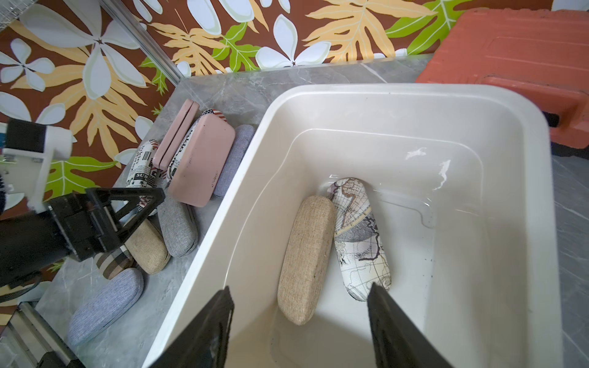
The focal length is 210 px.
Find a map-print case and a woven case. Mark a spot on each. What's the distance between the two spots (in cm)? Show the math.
Map-print case: at (360, 236), depth ≈ 27.7 cm
Woven case: at (306, 258), depth ≈ 27.2 cm
Gap in the image plane ≈ 7.7 cm
Depth gap = 27.7 - 27.2 = 0.5 cm
Distance = √(gap in the image plane² + depth gap²) = √(7.7² + 0.5²) = 7.7 cm
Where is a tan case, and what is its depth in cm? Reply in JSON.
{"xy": [147, 251], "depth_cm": 39.8}
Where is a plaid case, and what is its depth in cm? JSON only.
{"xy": [112, 262], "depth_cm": 41.7}
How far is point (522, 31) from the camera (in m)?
0.304
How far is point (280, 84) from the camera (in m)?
0.535
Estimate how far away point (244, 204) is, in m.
0.213
